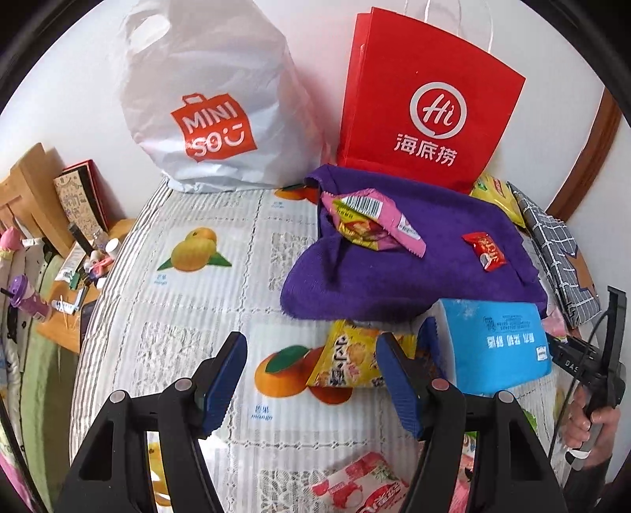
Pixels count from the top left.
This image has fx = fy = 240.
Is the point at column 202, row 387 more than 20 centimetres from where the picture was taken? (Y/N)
N.
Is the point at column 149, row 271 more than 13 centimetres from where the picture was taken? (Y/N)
Y.
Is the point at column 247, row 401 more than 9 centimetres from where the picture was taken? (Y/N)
Y.
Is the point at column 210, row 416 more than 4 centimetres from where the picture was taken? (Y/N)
Y.
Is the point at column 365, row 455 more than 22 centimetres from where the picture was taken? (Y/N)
N.
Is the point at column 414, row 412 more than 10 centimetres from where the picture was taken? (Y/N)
N.
